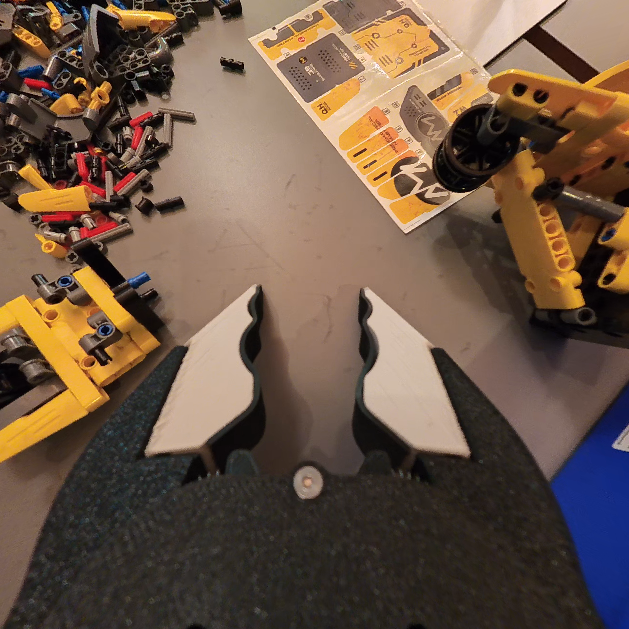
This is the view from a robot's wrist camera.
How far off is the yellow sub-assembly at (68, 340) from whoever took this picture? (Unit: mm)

Maybe 128 mm.

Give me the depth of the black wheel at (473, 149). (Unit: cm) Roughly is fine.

12 cm.

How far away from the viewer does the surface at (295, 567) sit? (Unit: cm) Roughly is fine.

Somewhere near 4 cm.

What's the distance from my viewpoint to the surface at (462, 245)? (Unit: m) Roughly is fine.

I'd say 0.16 m.

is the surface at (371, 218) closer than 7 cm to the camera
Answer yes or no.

no

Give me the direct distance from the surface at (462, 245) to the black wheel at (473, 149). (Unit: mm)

58 mm

